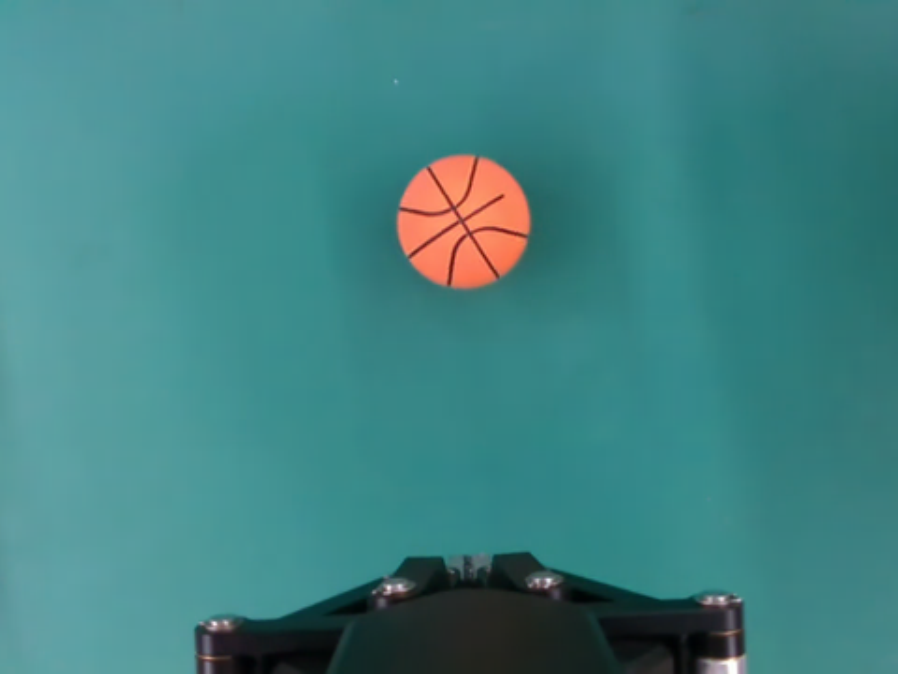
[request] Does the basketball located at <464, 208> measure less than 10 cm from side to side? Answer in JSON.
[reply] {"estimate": true}
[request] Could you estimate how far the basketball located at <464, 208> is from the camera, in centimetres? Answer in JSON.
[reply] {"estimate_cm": 36.4}
